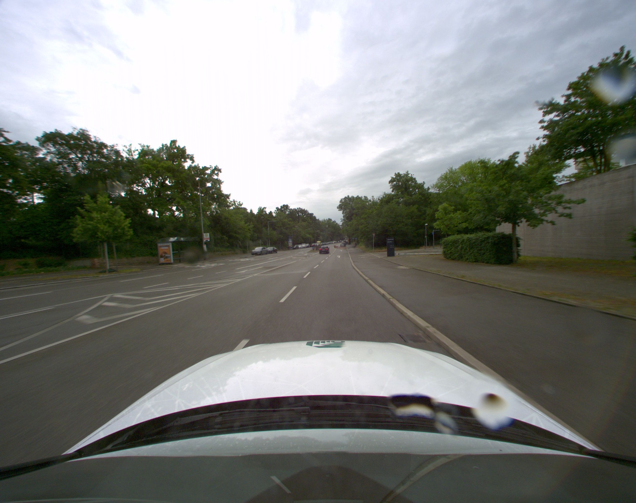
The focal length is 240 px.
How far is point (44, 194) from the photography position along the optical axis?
25.6 metres

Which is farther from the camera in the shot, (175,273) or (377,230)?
(377,230)

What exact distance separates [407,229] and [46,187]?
1810 inches

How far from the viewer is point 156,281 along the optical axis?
1228 centimetres

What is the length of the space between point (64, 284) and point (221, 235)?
3457cm

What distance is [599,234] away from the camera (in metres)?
12.2

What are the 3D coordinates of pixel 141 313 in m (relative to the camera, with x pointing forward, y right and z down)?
(5.92, -4.49, 1.55)

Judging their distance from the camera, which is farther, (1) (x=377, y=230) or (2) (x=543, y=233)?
(1) (x=377, y=230)

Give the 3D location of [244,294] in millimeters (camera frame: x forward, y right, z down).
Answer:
(8243, -2718, 1509)

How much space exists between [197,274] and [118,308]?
9.50 meters

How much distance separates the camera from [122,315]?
5683mm

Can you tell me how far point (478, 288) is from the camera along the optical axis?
24.0 feet

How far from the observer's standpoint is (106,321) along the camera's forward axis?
523 centimetres

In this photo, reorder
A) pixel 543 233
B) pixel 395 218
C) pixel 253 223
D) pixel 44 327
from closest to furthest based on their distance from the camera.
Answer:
pixel 44 327
pixel 543 233
pixel 395 218
pixel 253 223

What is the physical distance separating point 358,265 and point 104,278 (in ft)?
54.9

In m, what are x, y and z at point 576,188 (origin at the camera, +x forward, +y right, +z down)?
(13.40, 14.32, -3.41)

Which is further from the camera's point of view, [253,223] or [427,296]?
[253,223]

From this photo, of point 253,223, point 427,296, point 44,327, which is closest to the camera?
point 44,327

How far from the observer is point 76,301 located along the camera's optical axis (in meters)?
7.49

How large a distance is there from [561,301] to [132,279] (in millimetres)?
17469

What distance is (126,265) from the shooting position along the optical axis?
24.0 metres

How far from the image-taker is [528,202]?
34.8ft

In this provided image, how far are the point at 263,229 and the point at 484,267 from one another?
2351 inches
